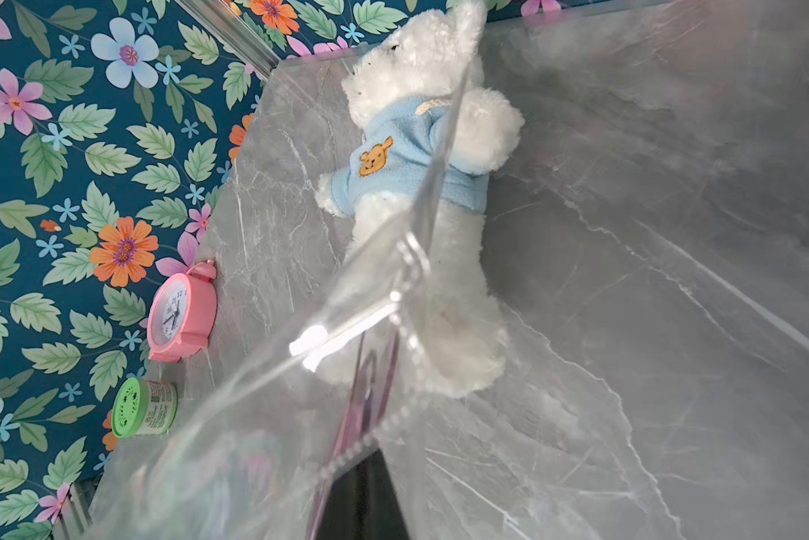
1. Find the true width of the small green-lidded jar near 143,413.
~8.2 centimeters.
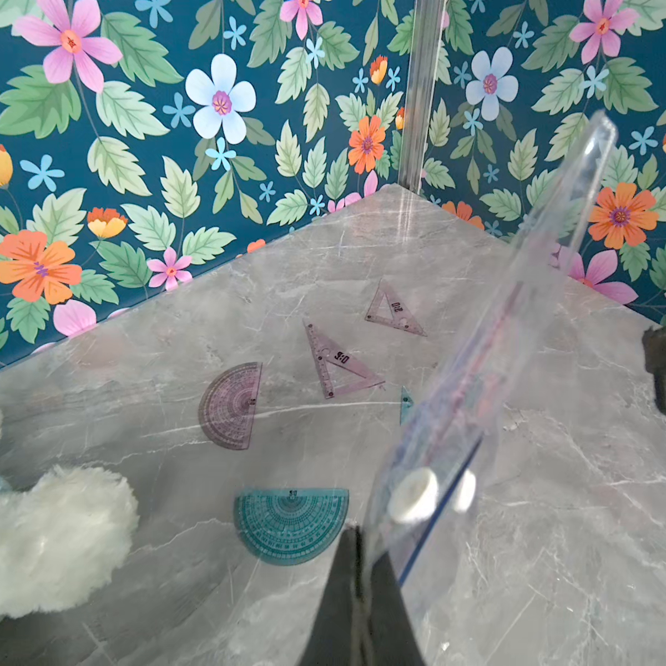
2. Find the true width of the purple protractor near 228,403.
~5.8 centimeters.
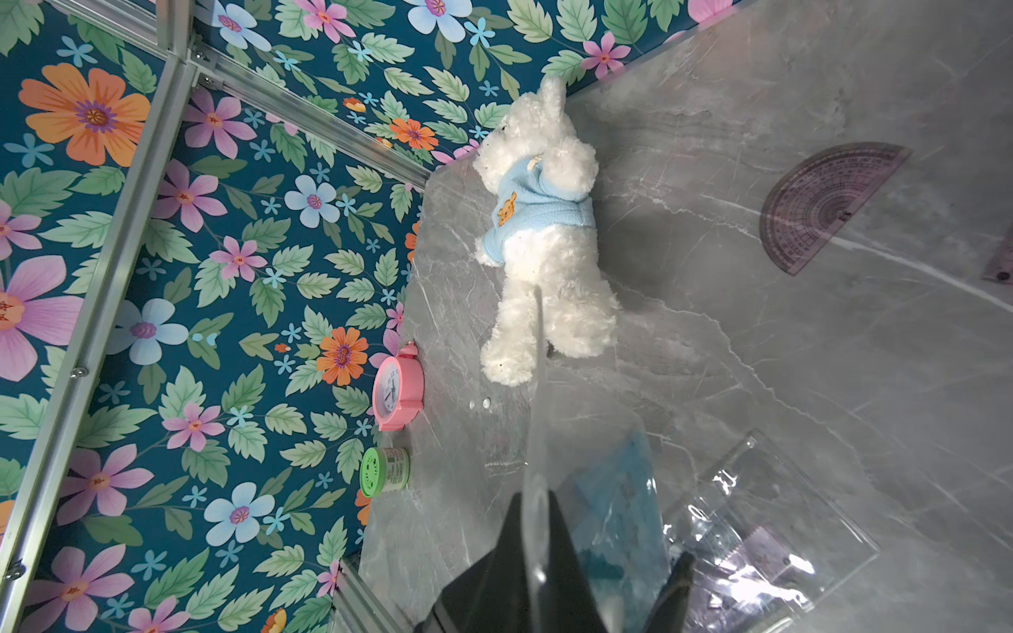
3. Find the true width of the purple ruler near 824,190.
~5.4 centimeters.
